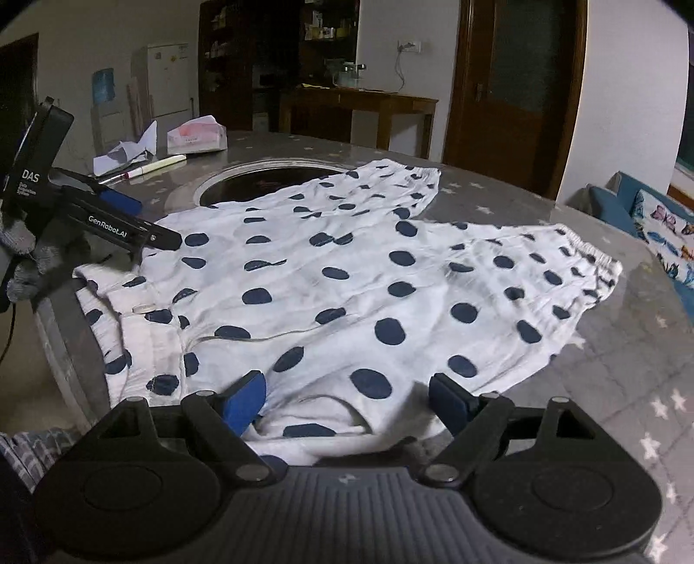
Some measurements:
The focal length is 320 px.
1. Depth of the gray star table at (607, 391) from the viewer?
0.167 meters
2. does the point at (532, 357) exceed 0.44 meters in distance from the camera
no
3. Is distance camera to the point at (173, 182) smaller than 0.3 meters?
no
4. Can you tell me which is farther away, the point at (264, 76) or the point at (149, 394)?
the point at (264, 76)
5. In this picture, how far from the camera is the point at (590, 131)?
1.380 meters
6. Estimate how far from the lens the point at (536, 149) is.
1.853 meters
